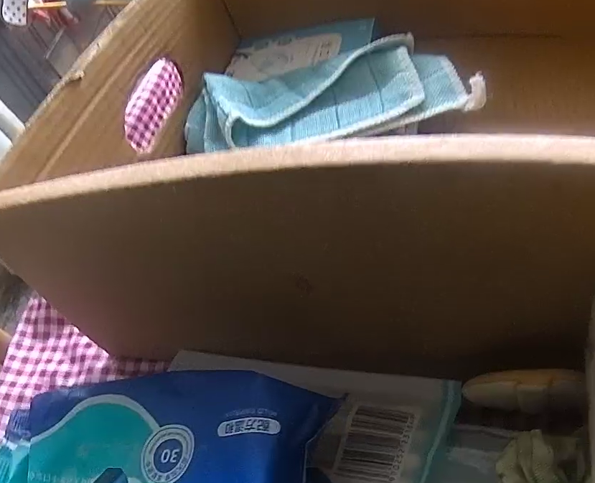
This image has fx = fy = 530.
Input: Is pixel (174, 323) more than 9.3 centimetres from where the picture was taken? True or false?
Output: True
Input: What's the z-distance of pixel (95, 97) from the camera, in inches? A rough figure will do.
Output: 10 inches
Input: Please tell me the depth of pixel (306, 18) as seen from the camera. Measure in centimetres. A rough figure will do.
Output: 38 centimetres
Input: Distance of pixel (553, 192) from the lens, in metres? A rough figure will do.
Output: 0.12 metres
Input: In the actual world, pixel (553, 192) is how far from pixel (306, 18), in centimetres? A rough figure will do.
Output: 31 centimetres
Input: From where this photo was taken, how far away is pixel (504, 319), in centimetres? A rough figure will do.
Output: 17 centimetres
